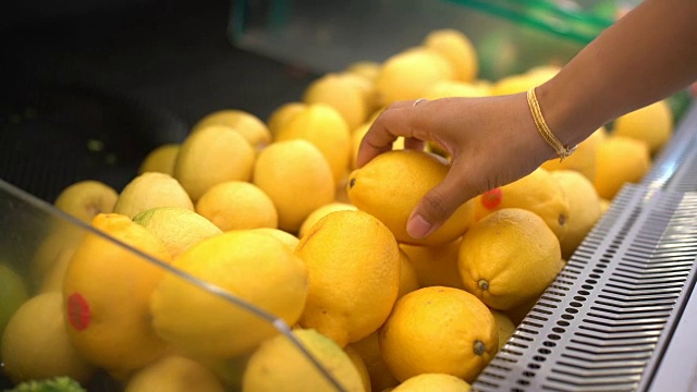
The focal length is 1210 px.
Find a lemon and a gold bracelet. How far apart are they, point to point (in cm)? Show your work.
Lemon: at (113, 296), depth ≈ 69.6 cm
Gold bracelet: at (546, 129), depth ≈ 80.6 cm
Gap in the image plane ≈ 28.6 cm
Depth gap = 80.6 − 69.6 = 11.0 cm
Distance = √(gap in the image plane² + depth gap²) = √(28.6² + 11.0²) = 30.6 cm
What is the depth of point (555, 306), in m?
0.832
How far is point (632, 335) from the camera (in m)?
0.790
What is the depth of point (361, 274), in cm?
78.0
